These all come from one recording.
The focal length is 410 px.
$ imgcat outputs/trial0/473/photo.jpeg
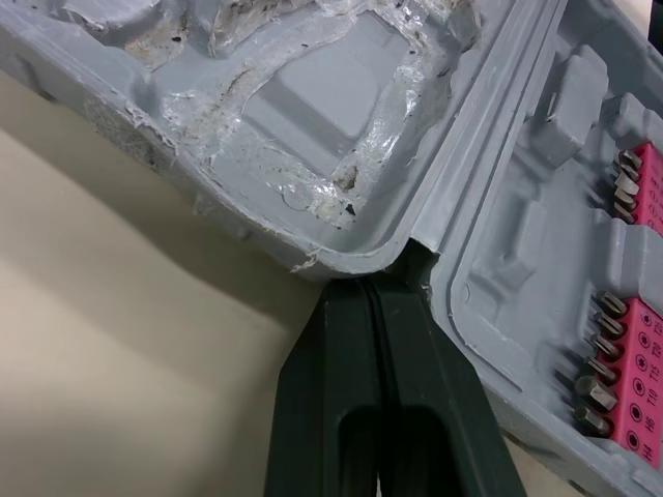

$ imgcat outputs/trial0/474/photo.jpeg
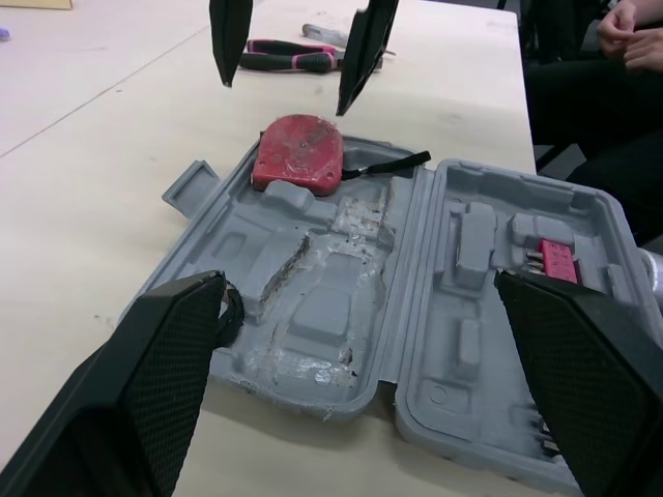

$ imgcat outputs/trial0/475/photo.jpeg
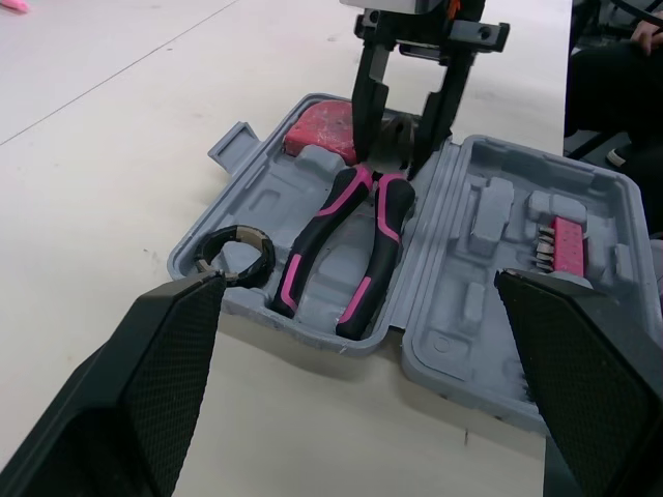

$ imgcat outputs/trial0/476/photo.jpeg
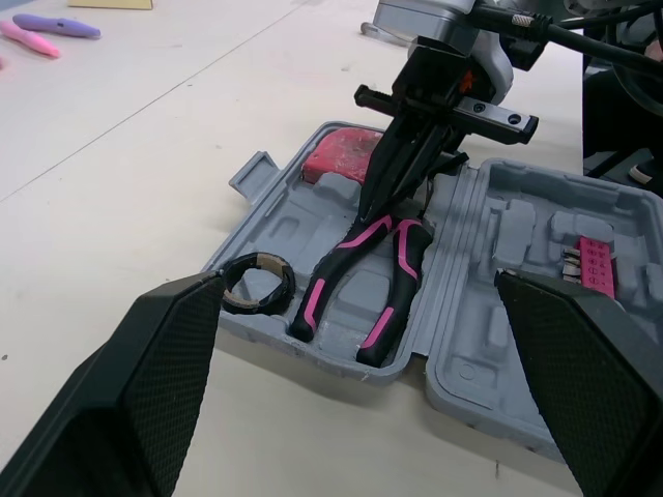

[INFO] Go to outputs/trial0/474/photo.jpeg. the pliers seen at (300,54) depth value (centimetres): 45.3
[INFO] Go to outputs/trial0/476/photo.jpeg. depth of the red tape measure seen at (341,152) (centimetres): 30.1
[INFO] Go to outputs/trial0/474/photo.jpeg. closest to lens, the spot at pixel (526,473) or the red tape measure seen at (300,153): spot at pixel (526,473)
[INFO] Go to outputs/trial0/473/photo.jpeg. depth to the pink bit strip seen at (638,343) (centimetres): 11.8
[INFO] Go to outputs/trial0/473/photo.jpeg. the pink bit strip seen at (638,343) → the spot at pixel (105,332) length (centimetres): 14.0
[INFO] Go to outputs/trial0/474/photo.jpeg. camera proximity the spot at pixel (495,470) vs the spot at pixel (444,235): spot at pixel (495,470)
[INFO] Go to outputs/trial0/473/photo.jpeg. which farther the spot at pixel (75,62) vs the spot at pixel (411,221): spot at pixel (411,221)
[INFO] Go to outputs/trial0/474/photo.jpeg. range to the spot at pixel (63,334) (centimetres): 20.2
